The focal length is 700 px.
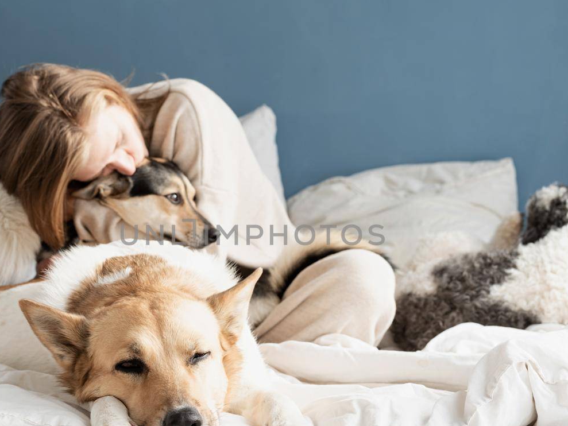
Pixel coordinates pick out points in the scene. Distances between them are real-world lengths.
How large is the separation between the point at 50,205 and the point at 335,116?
1.48 metres

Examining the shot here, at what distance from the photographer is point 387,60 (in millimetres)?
2925

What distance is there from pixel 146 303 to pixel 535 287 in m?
1.21

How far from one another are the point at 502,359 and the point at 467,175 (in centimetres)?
159

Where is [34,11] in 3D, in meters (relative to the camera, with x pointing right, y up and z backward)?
(-1.09, 0.88, -3.04)

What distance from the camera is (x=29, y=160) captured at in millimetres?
1804

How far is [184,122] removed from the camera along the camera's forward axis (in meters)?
2.07

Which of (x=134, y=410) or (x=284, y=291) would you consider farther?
(x=284, y=291)

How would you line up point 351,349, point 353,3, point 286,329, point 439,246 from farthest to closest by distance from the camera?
point 353,3
point 439,246
point 286,329
point 351,349

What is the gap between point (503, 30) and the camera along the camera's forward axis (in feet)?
9.43

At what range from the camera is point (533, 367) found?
1.17 m

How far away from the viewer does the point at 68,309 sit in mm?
1322

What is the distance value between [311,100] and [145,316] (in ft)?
6.41

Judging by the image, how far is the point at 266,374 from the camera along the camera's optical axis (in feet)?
4.58

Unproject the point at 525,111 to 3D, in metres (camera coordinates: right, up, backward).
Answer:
(0.97, 0.41, -2.88)

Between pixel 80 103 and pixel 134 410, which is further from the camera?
pixel 80 103

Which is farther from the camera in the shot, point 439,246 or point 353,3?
point 353,3

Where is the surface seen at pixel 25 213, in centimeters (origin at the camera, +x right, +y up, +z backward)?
(-67, 0, -180)

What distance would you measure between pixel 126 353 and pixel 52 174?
2.66ft

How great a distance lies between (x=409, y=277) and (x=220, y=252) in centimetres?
61

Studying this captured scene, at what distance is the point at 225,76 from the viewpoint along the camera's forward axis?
2993 mm

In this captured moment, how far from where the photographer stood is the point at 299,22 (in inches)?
116

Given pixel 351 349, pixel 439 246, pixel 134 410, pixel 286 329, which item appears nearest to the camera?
pixel 134 410
